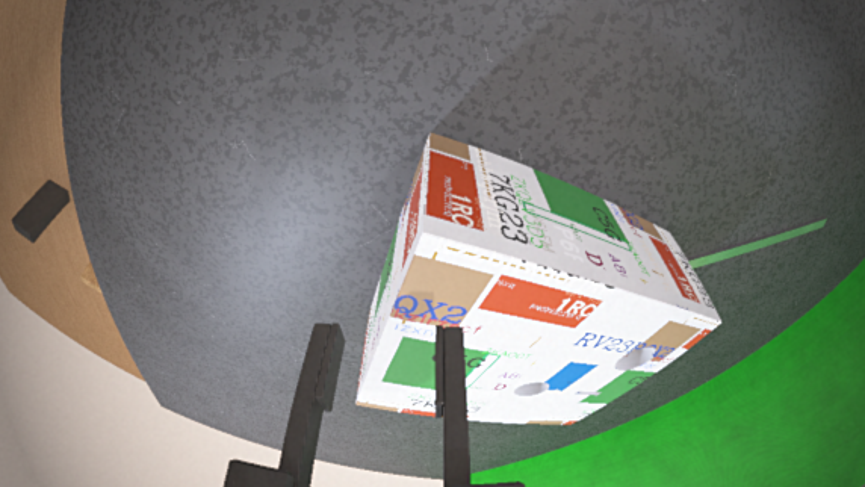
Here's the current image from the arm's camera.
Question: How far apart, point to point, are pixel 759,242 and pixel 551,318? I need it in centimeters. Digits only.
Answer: 24

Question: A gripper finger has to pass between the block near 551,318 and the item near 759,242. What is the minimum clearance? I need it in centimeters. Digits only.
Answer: 3

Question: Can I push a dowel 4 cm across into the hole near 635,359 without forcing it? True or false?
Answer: False

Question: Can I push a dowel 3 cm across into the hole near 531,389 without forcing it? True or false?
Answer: False

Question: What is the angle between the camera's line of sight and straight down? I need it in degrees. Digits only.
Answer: 42

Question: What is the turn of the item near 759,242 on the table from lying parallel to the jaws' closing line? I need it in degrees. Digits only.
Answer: 19

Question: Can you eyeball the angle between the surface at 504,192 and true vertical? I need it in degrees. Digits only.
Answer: 0

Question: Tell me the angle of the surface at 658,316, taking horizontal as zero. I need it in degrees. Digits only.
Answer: 0

